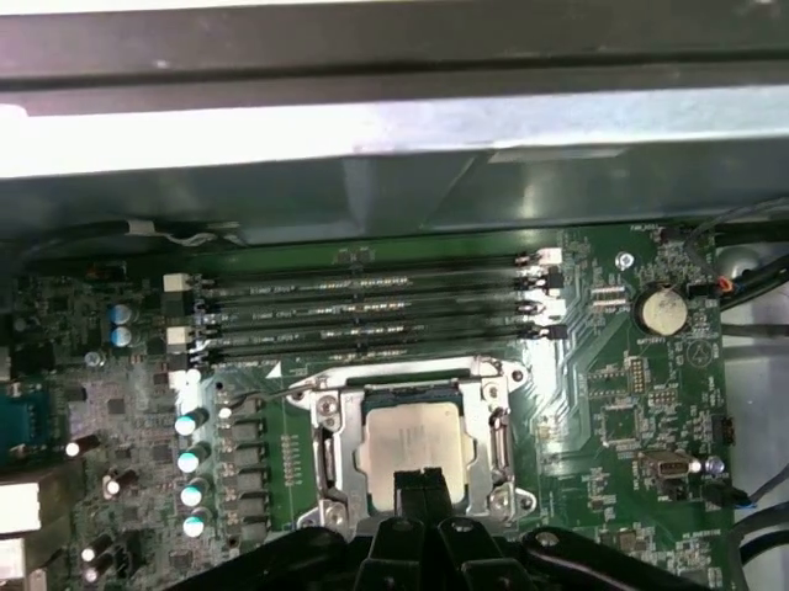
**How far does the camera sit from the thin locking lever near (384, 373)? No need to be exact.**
8 inches

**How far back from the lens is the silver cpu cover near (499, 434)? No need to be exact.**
8 inches

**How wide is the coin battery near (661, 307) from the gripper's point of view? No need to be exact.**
1 inch

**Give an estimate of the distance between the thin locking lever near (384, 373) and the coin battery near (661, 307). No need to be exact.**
5 inches

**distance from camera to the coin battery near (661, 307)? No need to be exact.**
8 inches

